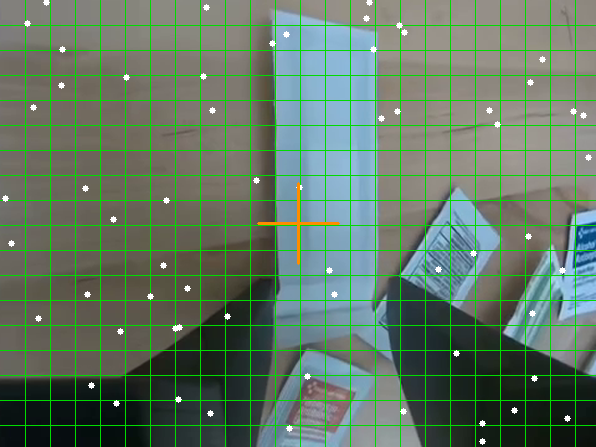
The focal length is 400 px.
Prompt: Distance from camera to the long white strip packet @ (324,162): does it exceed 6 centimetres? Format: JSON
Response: {"answer": true}

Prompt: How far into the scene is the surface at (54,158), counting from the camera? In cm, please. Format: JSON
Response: {"answer_cm": 7.9}

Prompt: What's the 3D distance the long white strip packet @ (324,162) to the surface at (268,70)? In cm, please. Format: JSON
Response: {"answer_cm": 2.7}

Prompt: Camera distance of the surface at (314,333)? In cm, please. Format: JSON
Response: {"answer_cm": 11.6}

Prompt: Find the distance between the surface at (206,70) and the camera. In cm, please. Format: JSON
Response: {"answer_cm": 9.1}

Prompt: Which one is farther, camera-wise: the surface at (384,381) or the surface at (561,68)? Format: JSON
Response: {"answer": "surface at (561,68)"}

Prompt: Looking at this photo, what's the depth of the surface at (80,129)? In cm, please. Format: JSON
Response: {"answer_cm": 8.0}

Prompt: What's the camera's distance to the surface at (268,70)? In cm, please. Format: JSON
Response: {"answer_cm": 9.8}

